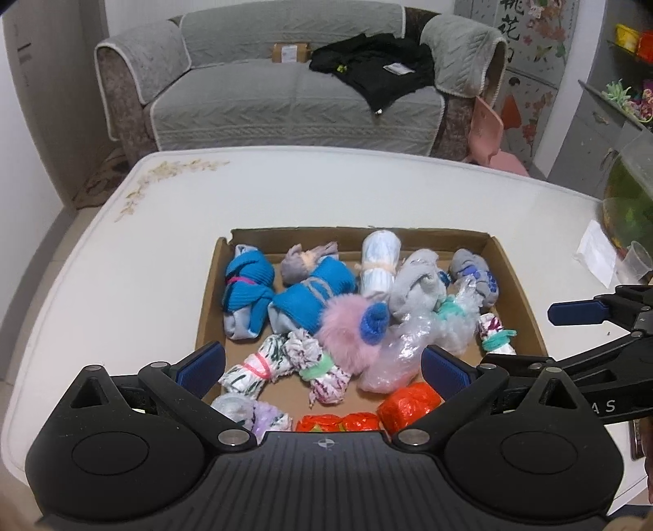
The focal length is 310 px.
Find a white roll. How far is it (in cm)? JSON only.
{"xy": [382, 262], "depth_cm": 27.5}
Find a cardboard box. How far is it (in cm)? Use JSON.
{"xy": [355, 236], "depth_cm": 31.9}
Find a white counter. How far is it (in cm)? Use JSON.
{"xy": [123, 262], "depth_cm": 34.1}
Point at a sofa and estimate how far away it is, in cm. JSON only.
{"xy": [294, 94], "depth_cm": 89.3}
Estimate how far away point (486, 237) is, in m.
0.33
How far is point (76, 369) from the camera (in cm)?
24.9
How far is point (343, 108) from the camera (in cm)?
91.7
